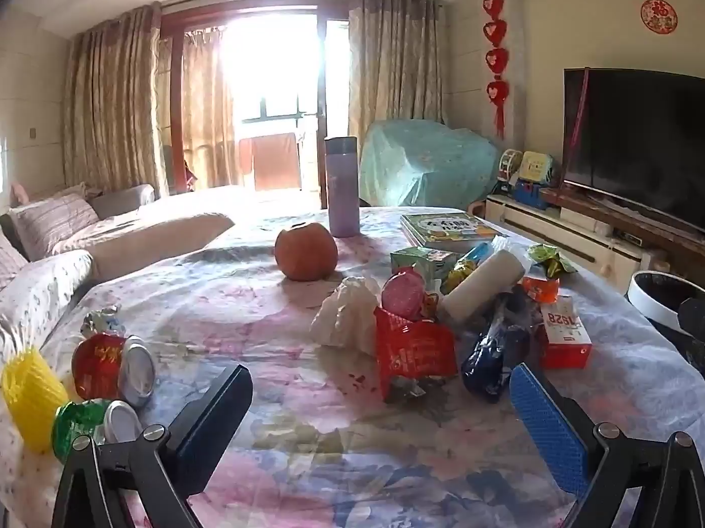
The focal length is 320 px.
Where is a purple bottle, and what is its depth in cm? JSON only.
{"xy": [340, 150], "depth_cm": 58.4}
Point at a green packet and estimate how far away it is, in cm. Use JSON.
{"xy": [434, 264], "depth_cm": 42.6}
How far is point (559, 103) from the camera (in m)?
1.570
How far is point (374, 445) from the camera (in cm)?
21.4
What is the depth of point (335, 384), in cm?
27.6
